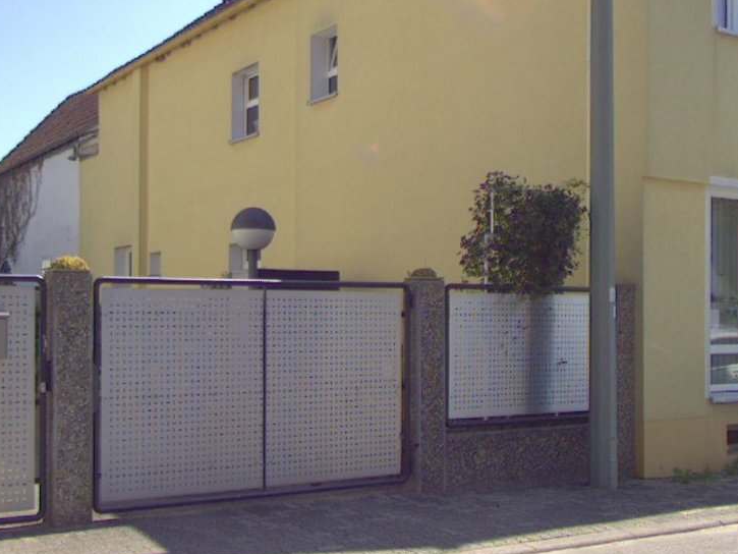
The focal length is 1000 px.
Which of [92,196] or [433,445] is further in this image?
[92,196]

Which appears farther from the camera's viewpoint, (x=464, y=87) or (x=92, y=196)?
(x=92, y=196)

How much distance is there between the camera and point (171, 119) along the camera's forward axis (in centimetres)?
1943

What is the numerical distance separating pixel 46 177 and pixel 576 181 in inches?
737

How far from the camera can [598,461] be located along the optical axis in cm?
935

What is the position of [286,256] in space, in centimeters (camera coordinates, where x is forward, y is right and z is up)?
(1586, -134, 32)

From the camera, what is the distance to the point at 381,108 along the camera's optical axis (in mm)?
13653

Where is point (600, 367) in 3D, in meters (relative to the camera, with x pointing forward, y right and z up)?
(9.41, 2.09, -0.80)

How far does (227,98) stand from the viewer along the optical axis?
1762cm

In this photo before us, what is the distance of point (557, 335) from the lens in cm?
1092

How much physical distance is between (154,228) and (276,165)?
16.2 ft

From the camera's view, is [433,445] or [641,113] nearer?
[433,445]

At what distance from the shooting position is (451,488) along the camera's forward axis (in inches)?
338

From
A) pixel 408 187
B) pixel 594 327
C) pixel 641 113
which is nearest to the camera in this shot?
pixel 594 327

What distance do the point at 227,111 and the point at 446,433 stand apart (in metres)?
10.2

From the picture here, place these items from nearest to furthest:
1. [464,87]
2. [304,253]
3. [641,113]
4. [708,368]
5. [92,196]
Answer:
[641,113]
[708,368]
[464,87]
[304,253]
[92,196]

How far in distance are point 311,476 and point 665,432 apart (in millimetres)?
4092

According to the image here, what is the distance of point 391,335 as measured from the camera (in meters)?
8.68

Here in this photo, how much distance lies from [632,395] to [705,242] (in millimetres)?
2220

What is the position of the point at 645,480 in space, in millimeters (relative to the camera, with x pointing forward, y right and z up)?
(9514, 2528, -1808)

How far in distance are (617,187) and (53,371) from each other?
6.08 metres

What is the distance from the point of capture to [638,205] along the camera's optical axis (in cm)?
1023

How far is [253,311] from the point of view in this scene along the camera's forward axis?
774cm
